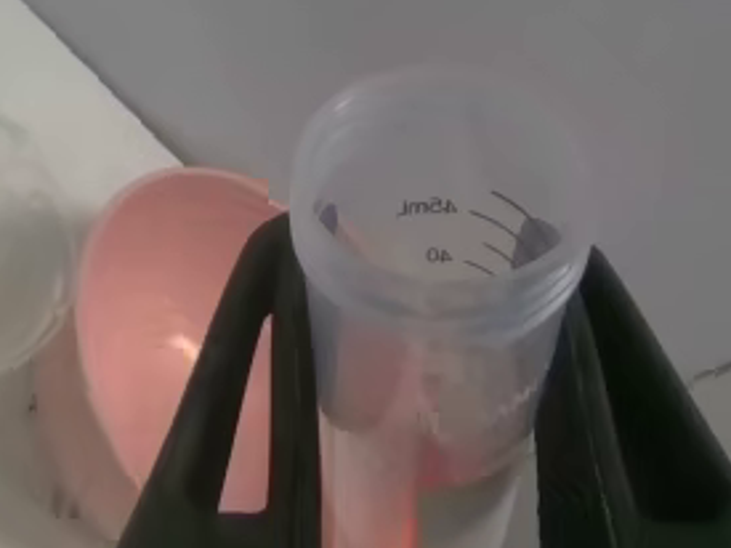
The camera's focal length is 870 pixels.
In this image, the depth of the surface at <633, 349> is roughly 96 mm.
In this image, the surface at <89, 49> is behind the surface at <572, 312> by roughly 292 mm.
The real-world distance between the surface at <89, 49> and the surface at <633, 349> is approximately 356 mm.
For the surface at <291, 3> versus the surface at <123, 397>, the deeper object is the surface at <291, 3>.
Ranking the surface at <43, 514> and the surface at <67, 51> by depth, the farther comes out as the surface at <67, 51>.
The distance from the surface at <67, 51> to the surface at <291, 3> is 114 mm.
